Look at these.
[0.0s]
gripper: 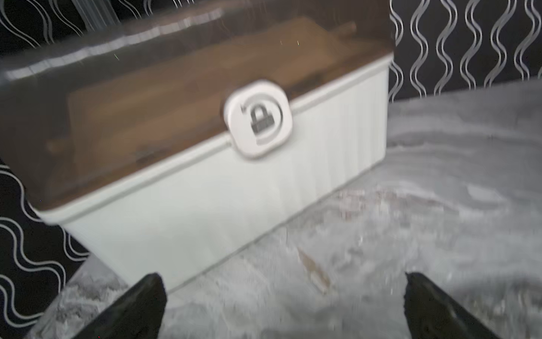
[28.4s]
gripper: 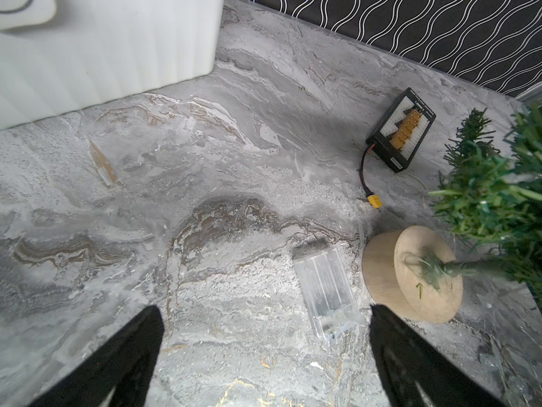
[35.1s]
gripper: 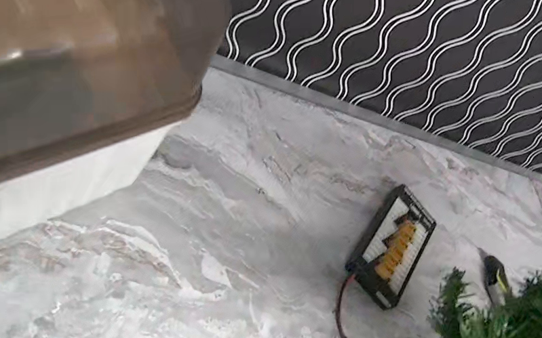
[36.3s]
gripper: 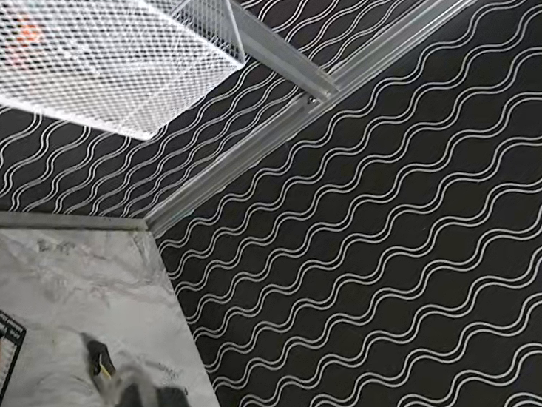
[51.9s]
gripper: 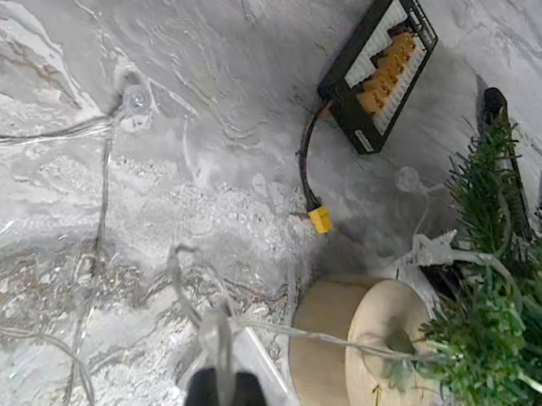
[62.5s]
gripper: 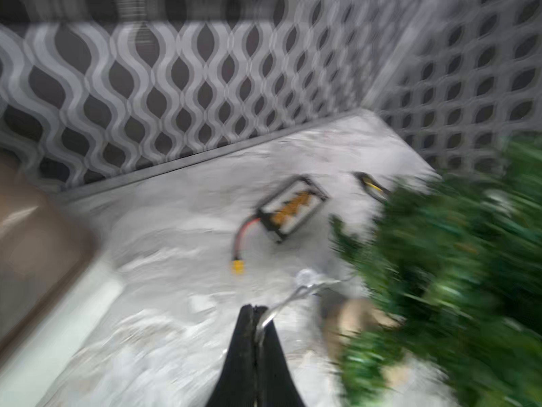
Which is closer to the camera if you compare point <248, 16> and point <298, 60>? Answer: point <248, 16>
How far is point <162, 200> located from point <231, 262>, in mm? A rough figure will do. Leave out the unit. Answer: 154
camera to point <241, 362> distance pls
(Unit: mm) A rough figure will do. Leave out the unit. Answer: 67
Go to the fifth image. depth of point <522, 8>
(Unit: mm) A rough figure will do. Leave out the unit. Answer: 649
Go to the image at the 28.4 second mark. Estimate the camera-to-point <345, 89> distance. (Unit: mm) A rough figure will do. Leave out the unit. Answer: 367
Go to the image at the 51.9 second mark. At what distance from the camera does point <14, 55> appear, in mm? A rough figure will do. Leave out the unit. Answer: 259
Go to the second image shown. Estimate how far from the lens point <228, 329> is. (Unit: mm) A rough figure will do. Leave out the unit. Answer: 222
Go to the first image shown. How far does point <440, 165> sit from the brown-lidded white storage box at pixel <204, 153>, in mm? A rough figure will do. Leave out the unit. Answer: 269
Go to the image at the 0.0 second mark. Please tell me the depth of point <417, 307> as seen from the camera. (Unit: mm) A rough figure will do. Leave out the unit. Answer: 89
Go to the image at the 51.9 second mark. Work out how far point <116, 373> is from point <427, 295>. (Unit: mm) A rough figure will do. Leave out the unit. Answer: 286
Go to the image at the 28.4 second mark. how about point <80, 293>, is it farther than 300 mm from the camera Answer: no
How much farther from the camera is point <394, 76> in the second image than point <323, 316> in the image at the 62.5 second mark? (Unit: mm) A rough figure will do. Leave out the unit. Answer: 62
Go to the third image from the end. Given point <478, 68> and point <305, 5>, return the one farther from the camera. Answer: point <478, 68>
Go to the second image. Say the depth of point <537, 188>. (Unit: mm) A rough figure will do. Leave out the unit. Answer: 141
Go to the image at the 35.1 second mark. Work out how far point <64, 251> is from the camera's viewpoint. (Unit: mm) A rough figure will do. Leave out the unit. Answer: 362
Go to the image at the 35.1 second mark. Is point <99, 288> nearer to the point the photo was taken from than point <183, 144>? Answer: yes
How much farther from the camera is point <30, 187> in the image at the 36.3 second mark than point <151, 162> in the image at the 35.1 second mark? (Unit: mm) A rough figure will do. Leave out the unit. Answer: 214
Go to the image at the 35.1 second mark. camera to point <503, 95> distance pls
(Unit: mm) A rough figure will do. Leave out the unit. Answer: 665
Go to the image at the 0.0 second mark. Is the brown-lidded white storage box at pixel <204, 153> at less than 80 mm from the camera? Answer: no
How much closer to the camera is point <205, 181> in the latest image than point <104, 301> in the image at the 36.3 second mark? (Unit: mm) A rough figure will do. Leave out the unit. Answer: 301
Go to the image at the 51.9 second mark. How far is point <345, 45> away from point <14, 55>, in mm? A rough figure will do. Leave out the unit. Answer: 263
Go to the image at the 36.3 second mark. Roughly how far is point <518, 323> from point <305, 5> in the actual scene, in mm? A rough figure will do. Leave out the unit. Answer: 465
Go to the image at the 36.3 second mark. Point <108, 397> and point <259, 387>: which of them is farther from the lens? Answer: point <259, 387>
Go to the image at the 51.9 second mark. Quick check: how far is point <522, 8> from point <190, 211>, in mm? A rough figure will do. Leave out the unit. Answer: 534
